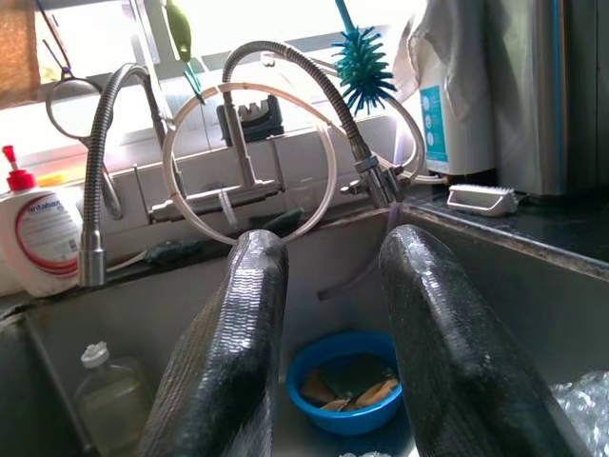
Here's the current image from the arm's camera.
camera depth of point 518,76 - 15.4 inches
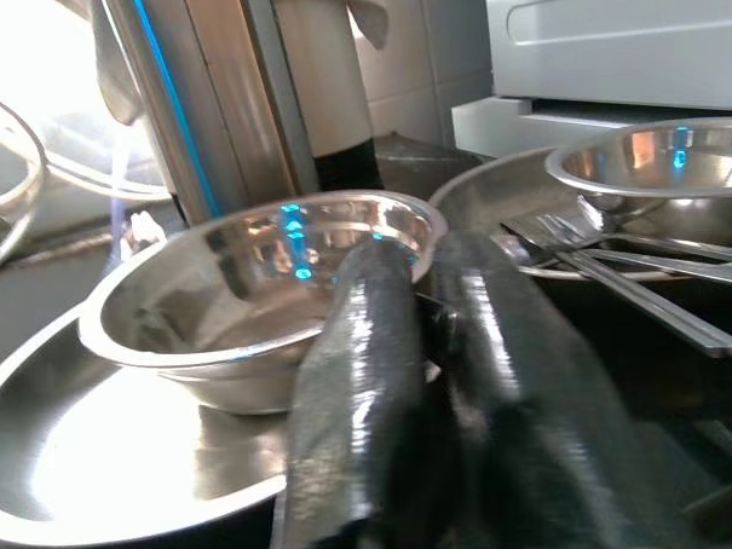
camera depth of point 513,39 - 16.6 inches
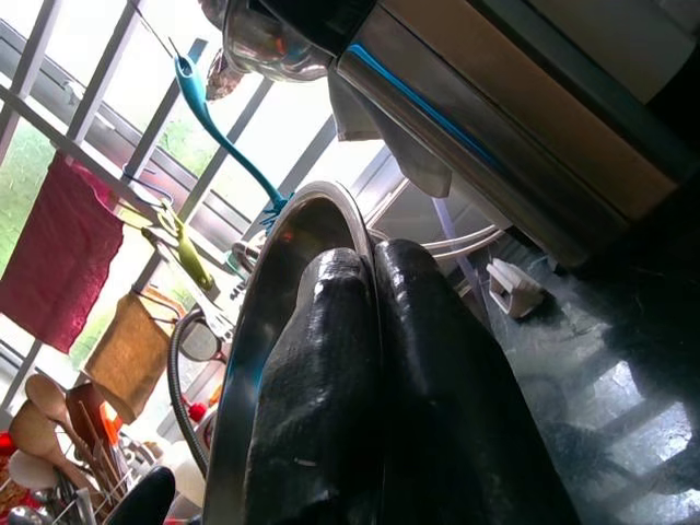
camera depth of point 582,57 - 9.3 inches
